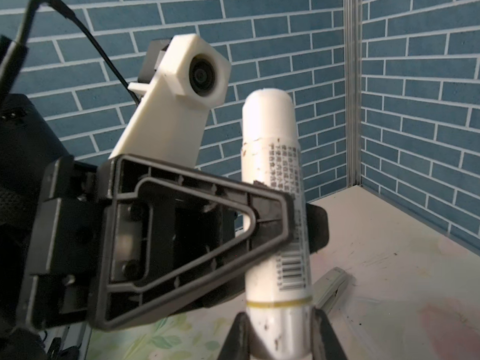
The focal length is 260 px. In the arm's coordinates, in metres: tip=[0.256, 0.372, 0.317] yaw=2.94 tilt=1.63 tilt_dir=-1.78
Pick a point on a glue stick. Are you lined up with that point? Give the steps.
Glue stick: pixel (275, 159)
Spot straight below the gripper: (274, 324)
Offset right in the image ≈ 0.006 m
Offset up in the image ≈ 0.026 m
Image right, in the arm's axes = (cos(yaw), sin(yaw)) = (cos(2.94), sin(2.94)) = (-0.980, 0.200)
Image up, in the arm's axes = (-sin(yaw), cos(yaw)) = (-0.200, -0.980)
Move = offset right × image right + offset up × image up = 0.006 × (-0.980, 0.200) + 0.026 × (-0.200, -0.980) = (-0.011, -0.024) m
New position = tip + move = (0.256, 0.372) + (-0.011, -0.024) = (0.245, 0.348) m
Distance to move = √((-0.011)² + (-0.024)²) = 0.026 m
Lined up (within 0.02 m)? 0.026 ≥ 0.02, so no
